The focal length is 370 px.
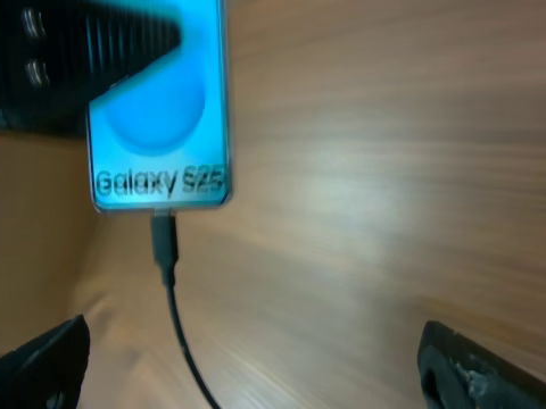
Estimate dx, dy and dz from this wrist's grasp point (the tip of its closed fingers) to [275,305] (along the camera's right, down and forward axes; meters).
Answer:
(0.008, 0.083, 0.339)

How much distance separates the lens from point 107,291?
699 mm

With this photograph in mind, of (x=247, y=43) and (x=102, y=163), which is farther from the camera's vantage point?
(x=247, y=43)

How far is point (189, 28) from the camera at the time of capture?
0.502 ft

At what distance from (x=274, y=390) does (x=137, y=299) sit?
1.071 feet

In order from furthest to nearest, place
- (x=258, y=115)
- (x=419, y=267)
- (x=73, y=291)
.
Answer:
(x=73, y=291) > (x=258, y=115) > (x=419, y=267)

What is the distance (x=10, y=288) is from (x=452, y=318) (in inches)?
31.48

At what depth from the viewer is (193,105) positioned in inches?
6.09

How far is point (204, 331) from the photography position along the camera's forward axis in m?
0.50

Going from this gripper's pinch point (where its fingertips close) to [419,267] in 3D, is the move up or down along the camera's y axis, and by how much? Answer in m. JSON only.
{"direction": "down", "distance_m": 0.023}

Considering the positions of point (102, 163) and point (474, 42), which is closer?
point (102, 163)

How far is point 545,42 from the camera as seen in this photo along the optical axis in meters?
0.32

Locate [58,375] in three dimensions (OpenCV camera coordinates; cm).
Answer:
(-4.7, 3.8, 7.8)

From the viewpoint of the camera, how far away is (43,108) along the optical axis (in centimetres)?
15.2

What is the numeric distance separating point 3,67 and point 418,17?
0.40 m

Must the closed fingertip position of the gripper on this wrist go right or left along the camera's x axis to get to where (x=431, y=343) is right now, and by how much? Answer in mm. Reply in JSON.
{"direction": "right", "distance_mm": 44}

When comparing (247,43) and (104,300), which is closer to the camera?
(247,43)

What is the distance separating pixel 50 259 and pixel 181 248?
38.5cm

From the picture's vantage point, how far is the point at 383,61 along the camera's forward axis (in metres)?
0.42

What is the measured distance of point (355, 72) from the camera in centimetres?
44.1

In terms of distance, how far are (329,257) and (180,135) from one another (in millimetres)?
280

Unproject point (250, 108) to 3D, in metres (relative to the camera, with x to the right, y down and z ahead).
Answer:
(-0.034, -0.144, 0.550)

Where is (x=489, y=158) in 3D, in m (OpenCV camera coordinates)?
(0.186, -0.040, 0.326)

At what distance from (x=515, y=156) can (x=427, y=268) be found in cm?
11.8

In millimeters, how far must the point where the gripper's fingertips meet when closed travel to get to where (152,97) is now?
112

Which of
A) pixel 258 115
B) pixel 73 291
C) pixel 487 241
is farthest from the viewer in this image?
pixel 73 291

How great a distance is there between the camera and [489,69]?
344mm
